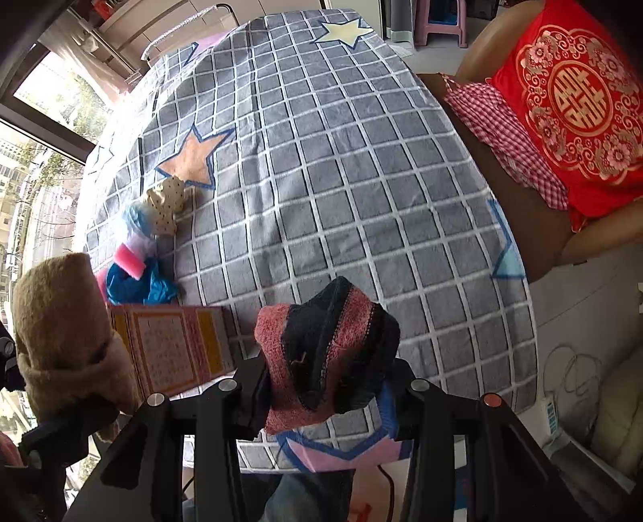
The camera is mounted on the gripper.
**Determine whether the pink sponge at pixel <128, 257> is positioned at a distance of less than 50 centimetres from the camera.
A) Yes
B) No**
A)

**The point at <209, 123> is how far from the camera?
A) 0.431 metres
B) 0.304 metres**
B)

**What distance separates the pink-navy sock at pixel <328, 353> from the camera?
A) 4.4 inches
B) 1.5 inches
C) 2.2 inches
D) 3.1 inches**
D)

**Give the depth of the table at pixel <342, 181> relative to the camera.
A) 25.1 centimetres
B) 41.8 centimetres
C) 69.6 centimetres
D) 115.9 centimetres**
A)

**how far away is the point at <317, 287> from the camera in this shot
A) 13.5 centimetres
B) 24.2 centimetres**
B)

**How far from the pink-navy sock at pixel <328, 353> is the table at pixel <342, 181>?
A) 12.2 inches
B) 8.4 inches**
B)

